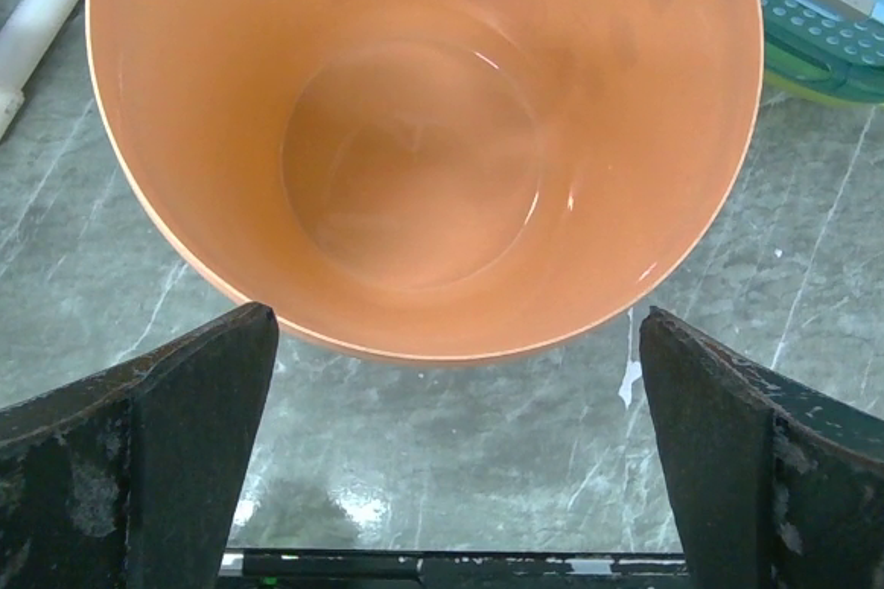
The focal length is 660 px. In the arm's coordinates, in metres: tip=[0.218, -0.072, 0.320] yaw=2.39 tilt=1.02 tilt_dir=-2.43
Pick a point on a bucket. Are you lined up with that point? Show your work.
Bucket: pixel (428, 60)
Where the gripper would land if it went straight down: (391, 318)
Offset right in the image: about 0.020 m
Offset up in the image: about 0.184 m
Image right, in the arm's axes = (cos(yaw), sin(yaw)) = (cos(2.39), sin(2.39)) = (-0.731, 0.683)
Image up, in the arm's axes = (-sin(yaw), cos(yaw)) = (-0.683, -0.731)
Move = offset right * image right + offset up * image up = 0.020 * (-0.731, 0.683) + 0.184 * (-0.683, -0.731) = (-0.140, -0.121) m
Target = tip + move = (0.218, -0.072) + (-0.140, -0.121) = (0.078, -0.193) m
Distance to move = sqrt((-0.140)^2 + (-0.121)^2) = 0.185 m
Lined up (within 0.02 m)? 0.185 >= 0.02, so no
